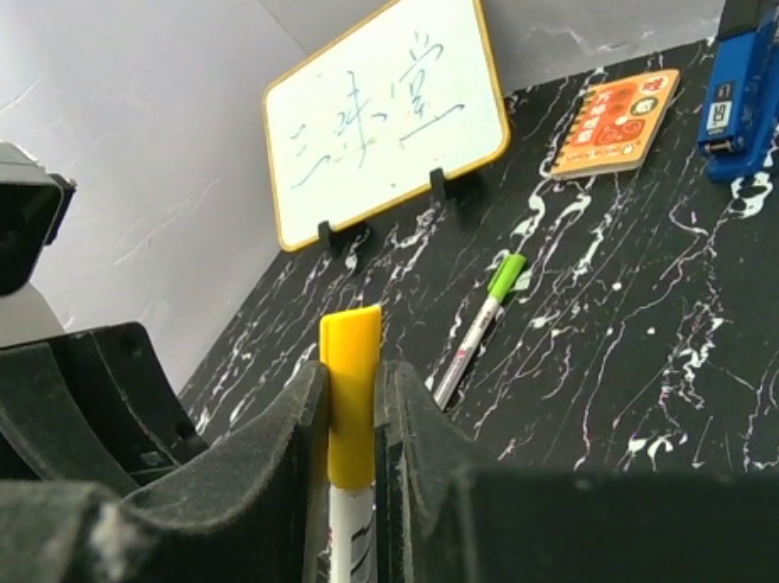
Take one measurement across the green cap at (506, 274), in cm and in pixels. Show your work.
True size ~ 3.8 cm
Edges: (493, 298), (517, 255)
Size in the image = sqrt((517 - 493)**2 + (298 - 255)**2) = 49 px
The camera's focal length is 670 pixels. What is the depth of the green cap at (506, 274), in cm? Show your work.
Depth = focal length * true size / size in the image = 670 * 3.8 / 49 = 52.0 cm
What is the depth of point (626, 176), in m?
0.487
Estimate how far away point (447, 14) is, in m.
0.629
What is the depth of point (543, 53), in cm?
65.9
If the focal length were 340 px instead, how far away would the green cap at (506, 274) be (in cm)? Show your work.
Depth = focal length * true size / size in the image = 340 * 3.8 / 49 = 26.4 cm
